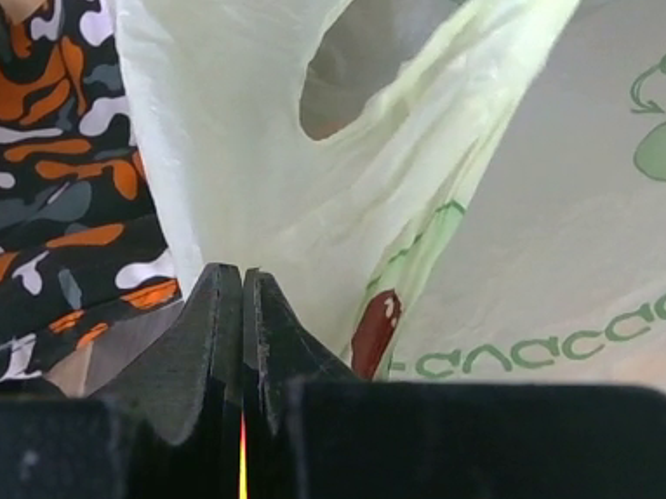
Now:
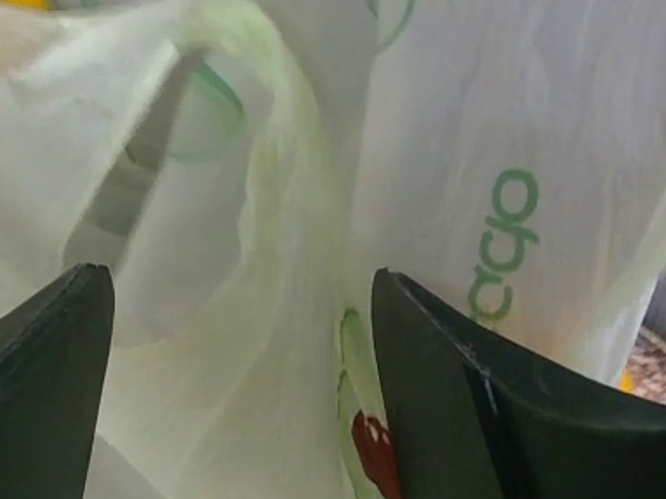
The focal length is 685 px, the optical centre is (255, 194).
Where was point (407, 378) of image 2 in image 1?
on the gripper
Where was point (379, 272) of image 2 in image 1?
on the gripper
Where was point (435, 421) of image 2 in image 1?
on the gripper
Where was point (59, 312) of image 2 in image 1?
on the gripper
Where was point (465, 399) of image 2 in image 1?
on the gripper
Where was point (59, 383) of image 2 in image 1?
on the gripper
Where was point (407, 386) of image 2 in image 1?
on the gripper
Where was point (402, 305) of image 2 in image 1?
on the gripper
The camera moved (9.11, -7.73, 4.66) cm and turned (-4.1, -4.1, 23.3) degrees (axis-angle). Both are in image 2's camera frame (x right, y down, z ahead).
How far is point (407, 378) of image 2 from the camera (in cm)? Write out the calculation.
Match in image 1: it moves with the camera, so can't triangulate
Estimated depth ≈ 11.2 cm
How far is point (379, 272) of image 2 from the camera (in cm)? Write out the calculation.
Match in image 1: it moves with the camera, so can't triangulate
Estimated depth ≈ 13.7 cm
